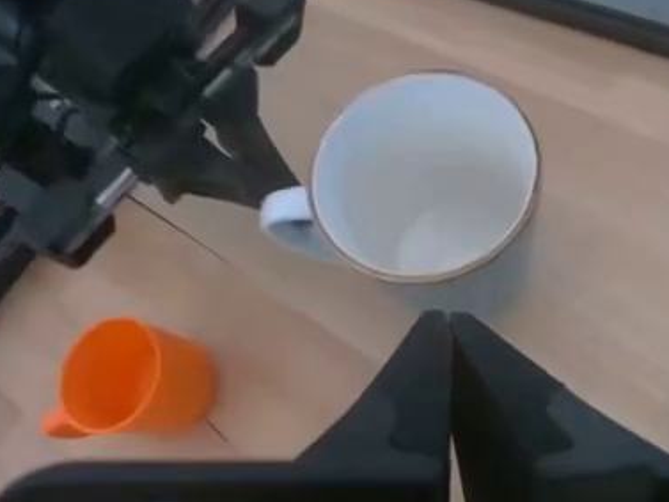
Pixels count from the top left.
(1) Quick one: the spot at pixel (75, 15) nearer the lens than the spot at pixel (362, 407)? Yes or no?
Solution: no
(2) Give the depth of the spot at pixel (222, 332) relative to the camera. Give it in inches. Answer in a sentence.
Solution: It's 21.1 in away.
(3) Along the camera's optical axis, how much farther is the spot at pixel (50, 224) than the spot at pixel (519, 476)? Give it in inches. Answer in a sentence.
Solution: It's 8.1 in deeper.
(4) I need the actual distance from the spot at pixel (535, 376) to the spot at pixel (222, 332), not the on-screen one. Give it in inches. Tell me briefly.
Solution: Straight line: 18.9 in.
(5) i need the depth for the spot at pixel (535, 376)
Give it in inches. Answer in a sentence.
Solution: It's 2.9 in away.
